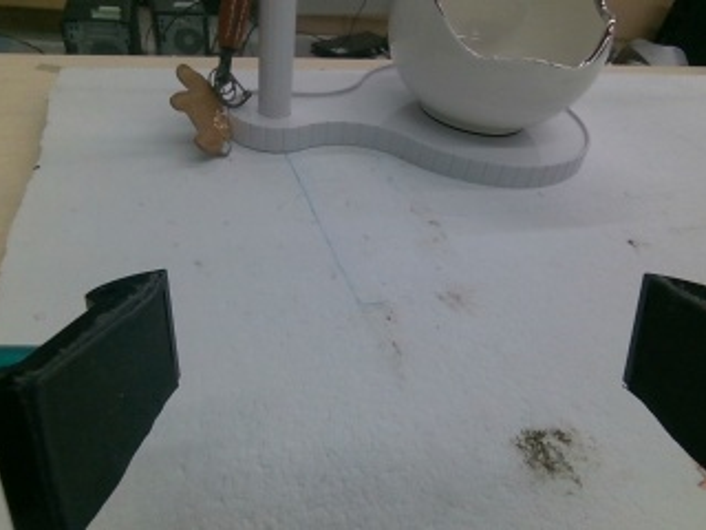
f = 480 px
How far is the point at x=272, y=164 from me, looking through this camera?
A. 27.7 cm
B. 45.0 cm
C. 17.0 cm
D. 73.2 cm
A
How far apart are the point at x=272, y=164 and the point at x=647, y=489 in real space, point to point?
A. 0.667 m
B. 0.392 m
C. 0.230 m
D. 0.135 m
C
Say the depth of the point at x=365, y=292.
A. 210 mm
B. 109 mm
A
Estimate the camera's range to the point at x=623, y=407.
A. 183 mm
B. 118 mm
A
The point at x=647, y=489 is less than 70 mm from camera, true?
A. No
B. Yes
A
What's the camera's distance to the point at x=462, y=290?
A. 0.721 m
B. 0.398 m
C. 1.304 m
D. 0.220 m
D
